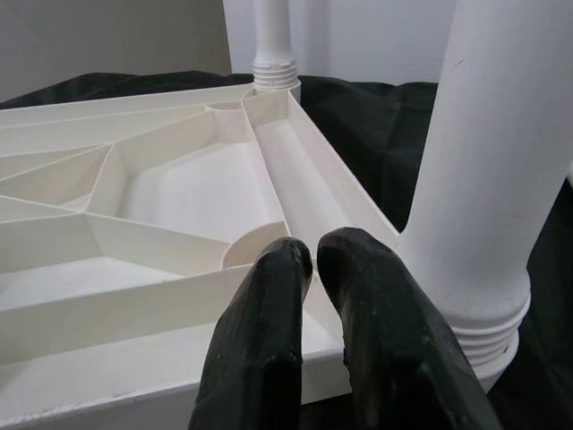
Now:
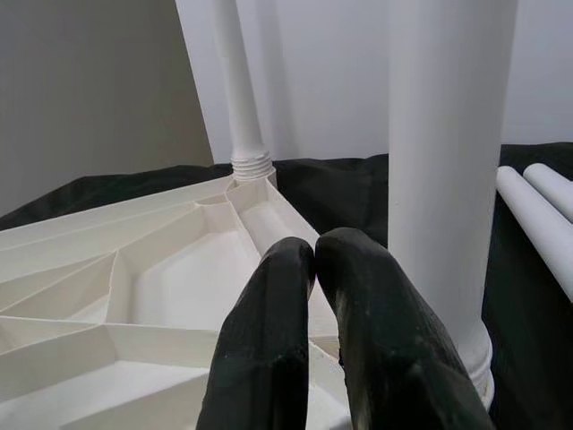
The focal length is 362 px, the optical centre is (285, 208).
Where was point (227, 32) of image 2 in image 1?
out of view
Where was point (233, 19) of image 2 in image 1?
out of view
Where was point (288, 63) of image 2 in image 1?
out of view
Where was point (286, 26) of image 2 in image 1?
out of view
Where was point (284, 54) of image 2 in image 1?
out of view
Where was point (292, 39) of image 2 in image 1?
out of view
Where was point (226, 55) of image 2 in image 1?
out of view
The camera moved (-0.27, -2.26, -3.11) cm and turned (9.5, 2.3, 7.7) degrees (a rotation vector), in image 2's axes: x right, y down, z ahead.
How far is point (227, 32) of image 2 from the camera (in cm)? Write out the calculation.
Same point in image 1: out of view, so can't triangulate
Depth ≈ 46.0 cm
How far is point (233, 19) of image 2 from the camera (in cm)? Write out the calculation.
Same point in image 1: out of view, so can't triangulate
Depth ≈ 44.1 cm
